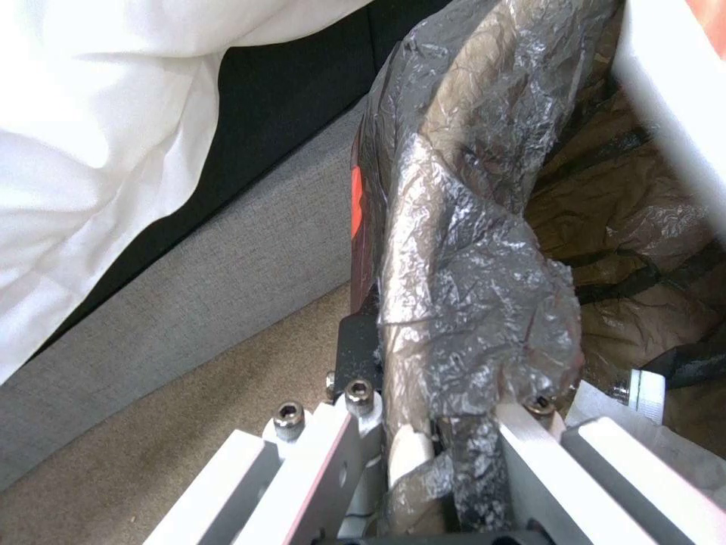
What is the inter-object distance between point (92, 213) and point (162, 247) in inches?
3.76

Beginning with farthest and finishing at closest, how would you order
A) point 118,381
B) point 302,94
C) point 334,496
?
point 118,381 → point 302,94 → point 334,496

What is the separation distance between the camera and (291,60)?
28.8cm

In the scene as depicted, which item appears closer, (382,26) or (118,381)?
(382,26)

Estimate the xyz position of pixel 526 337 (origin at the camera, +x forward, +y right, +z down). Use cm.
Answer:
(8.3, 3.7, 1.1)

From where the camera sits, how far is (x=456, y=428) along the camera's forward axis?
0.08m

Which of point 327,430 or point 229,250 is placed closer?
point 327,430

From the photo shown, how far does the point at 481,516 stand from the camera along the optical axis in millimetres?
75

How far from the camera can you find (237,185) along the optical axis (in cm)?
31.7

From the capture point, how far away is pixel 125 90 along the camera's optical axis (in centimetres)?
17.3

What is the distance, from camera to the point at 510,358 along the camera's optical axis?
0.264ft

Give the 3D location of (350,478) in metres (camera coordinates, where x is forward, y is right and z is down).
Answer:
(0.087, -0.003, 0.036)

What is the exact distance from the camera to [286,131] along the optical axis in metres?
0.32

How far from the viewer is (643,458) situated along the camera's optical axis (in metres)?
0.07

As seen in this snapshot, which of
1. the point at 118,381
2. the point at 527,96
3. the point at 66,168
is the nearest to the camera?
the point at 527,96

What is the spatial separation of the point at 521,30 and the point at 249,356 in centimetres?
38.6

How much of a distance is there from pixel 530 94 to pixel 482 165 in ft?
0.07

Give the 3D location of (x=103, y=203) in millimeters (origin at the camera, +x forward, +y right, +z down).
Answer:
(209, -149, -29)

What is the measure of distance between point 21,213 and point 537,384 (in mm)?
233

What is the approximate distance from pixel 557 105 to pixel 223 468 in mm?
112

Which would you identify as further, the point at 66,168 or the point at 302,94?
the point at 302,94

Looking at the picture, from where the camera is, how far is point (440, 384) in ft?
0.26

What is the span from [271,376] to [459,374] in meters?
0.36
